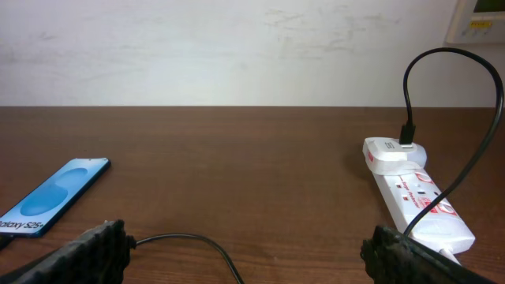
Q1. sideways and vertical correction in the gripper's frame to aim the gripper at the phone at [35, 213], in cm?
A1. The alignment correction needed for the phone at [35, 213] in gripper coordinates is 28.2 cm to the left and 15.3 cm down.

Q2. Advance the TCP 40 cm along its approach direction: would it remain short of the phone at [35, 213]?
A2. No.

